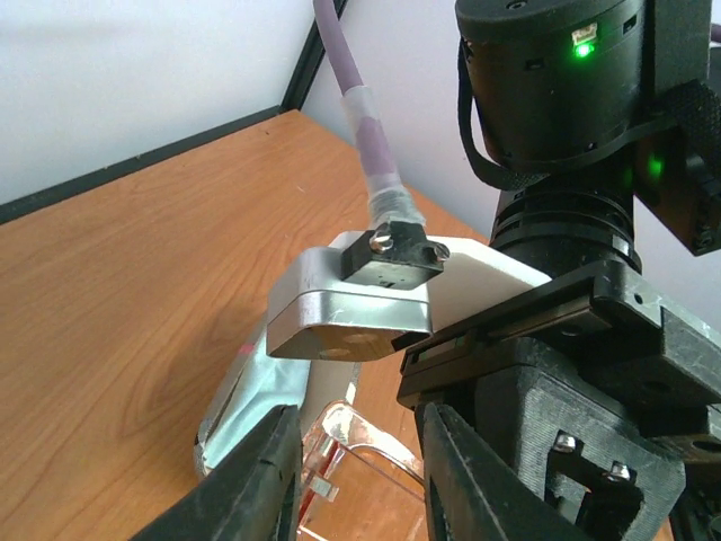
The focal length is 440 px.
- From the viewpoint of this shot, is the spot at column 247, row 481 under 4cm away? (Y/N)
- N
- Of the spot at column 110, row 444 and the spot at column 432, row 115, which lies nearer to the camera? Tell me briefly.
- It's the spot at column 110, row 444.
- Which is the more faraway one, the spot at column 265, row 176 or the spot at column 25, row 411? Tell me briefly.
- The spot at column 265, row 176 is farther.
- Estimate the camera's range to the spot at column 234, row 159. Tell me briefly.
- The spot at column 234, row 159 sits about 57.7cm away.
